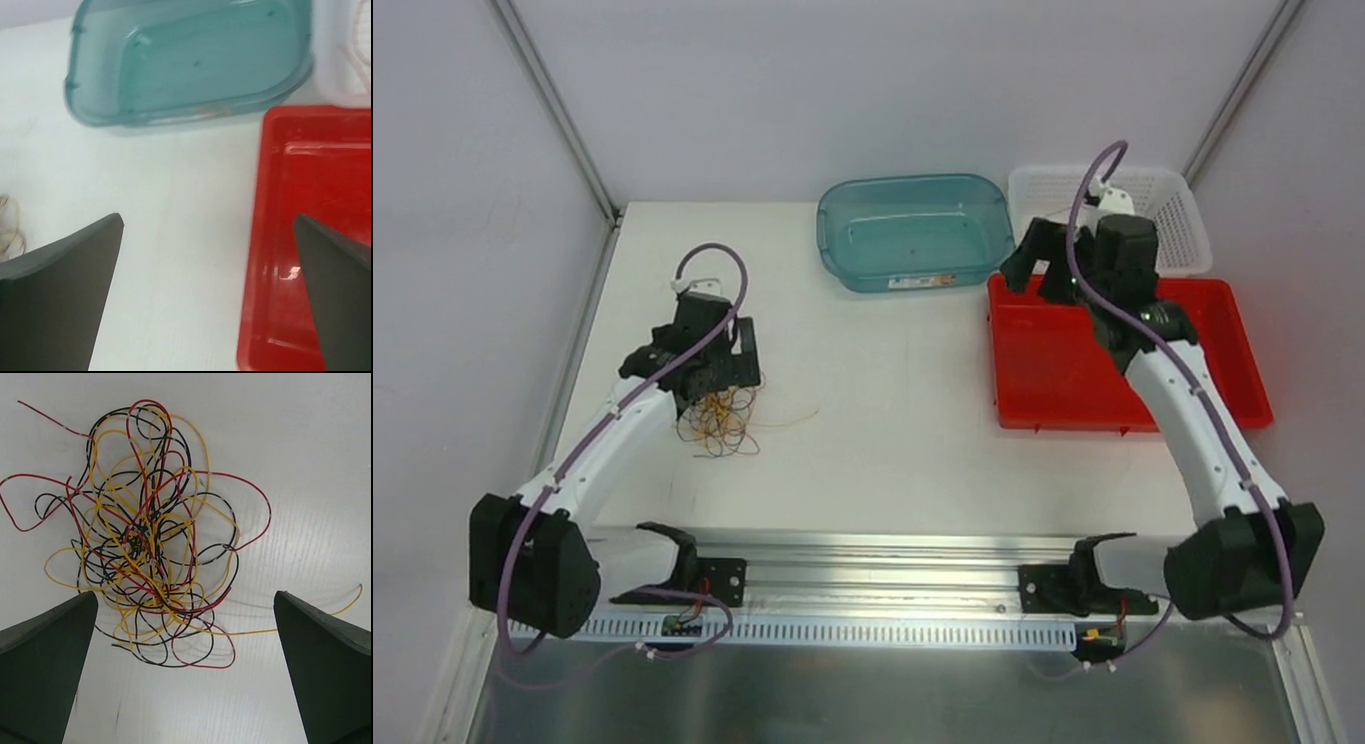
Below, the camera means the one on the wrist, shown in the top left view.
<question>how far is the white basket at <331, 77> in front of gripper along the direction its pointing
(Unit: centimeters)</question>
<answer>20.7 cm</answer>
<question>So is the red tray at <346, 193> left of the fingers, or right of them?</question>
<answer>right</answer>
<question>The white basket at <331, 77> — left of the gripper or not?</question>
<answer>no</answer>
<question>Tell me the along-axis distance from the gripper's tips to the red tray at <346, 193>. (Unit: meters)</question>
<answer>0.150 m</answer>
